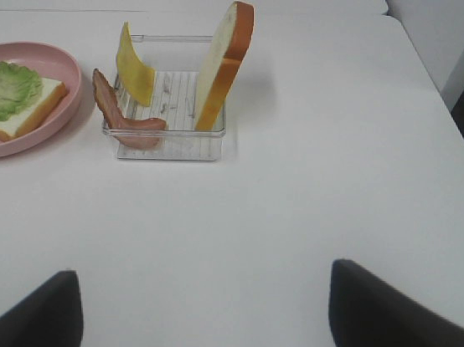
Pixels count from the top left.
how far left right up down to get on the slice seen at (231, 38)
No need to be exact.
Translate 4 cm to the right and 6 cm up.
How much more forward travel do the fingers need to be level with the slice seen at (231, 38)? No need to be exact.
34 cm in the pointing direction.
